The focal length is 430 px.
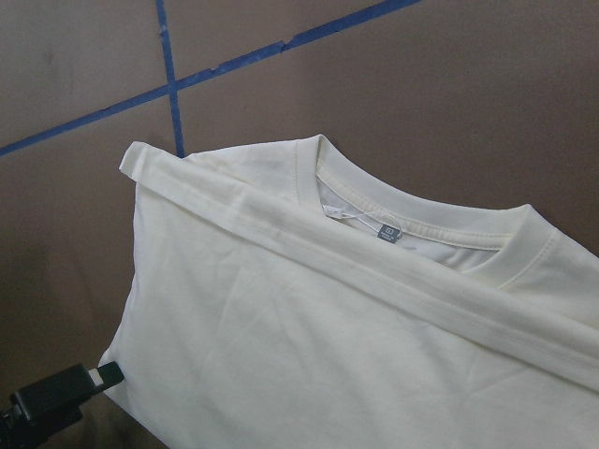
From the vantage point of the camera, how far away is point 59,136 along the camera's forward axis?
498 millimetres

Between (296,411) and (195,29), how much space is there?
36.0 centimetres

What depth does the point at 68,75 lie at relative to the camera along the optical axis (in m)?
0.490

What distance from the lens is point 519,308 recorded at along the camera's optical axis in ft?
0.955

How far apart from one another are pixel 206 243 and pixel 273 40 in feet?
0.629

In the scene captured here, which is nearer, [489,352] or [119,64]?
[489,352]

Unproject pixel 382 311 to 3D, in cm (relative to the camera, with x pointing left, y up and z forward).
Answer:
(-6.3, -6.8, 33.6)

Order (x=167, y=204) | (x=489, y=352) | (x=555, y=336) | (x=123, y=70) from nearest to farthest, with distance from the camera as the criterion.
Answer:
(x=555, y=336) < (x=489, y=352) < (x=167, y=204) < (x=123, y=70)

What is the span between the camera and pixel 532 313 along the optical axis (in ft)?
0.945

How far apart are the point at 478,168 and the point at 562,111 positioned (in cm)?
6.2

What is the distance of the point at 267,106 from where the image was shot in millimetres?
379

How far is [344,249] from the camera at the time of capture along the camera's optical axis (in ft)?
1.131

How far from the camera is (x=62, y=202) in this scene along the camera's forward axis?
1.631ft

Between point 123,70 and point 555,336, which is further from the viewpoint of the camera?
point 123,70

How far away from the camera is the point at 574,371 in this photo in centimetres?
28.0

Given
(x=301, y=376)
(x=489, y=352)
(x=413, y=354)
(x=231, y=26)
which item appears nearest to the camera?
(x=489, y=352)

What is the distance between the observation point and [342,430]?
0.350 m

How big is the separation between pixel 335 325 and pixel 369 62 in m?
0.211

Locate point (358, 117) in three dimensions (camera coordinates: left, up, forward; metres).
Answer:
(-0.046, 0.084, 0.343)

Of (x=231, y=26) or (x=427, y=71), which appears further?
(x=231, y=26)

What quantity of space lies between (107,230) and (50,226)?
9.6 cm

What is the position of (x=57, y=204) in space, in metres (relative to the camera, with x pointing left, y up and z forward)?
(0.282, 0.022, 0.501)

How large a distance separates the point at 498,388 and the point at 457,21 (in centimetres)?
26.3
